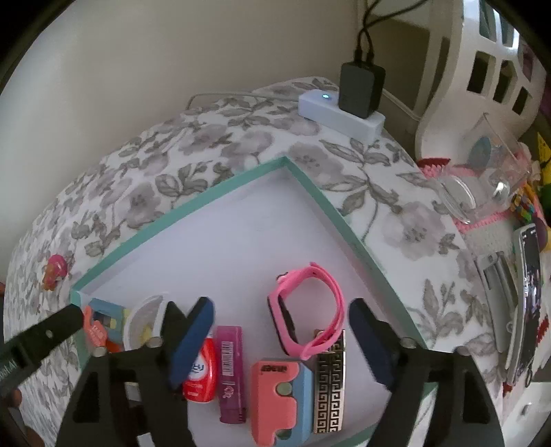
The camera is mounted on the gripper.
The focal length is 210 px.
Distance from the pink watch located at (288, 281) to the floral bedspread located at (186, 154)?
roughly 225 millimeters

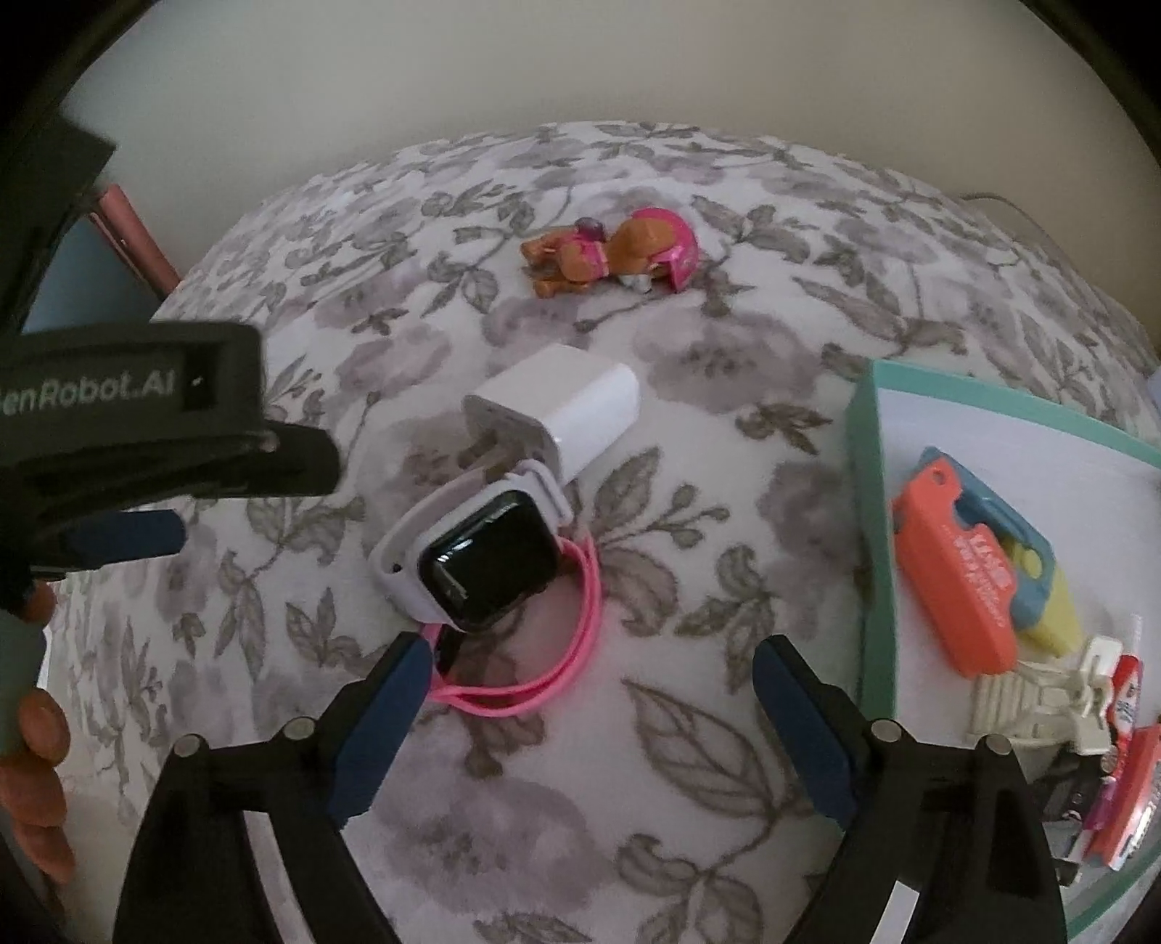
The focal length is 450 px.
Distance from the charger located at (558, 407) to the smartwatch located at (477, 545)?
roughly 44 millimeters

